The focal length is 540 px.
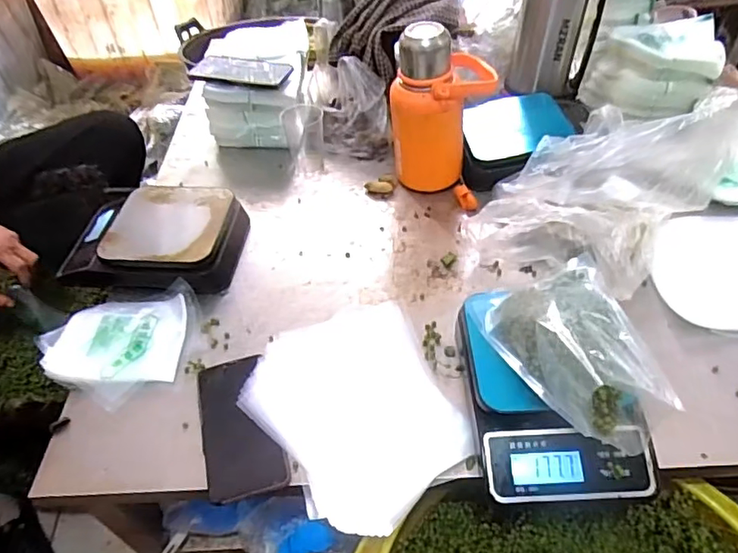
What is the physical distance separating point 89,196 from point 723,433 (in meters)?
1.03

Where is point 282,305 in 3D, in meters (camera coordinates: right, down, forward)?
(-0.107, 0.036, 0.670)

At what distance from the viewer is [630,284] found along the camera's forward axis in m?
0.63

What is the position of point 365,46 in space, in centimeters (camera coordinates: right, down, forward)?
(-0.5, -36.6, 86.5)

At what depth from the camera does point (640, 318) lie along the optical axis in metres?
0.63

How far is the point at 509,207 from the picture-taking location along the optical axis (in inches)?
26.53

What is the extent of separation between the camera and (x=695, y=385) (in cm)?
55.9

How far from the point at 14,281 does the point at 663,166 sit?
3.047 ft

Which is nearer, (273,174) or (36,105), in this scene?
(273,174)

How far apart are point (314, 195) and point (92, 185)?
474mm

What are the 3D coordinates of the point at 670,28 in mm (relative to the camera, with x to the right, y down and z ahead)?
(480, -394, 863)

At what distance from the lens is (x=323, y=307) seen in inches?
26.07

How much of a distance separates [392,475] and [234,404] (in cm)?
17.4

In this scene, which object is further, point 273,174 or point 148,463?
point 273,174

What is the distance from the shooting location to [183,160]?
2.936 ft

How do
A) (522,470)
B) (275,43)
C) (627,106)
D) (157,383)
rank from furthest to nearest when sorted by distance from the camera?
(275,43)
(627,106)
(157,383)
(522,470)

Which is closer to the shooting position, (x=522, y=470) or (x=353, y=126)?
(x=522, y=470)

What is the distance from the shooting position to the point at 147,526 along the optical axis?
67.3cm

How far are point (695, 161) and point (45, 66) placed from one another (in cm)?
191.0

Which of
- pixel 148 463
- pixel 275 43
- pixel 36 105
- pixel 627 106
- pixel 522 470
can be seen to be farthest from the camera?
pixel 36 105

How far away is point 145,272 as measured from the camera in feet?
2.27

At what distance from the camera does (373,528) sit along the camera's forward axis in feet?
1.51

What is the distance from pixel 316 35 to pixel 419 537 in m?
0.83
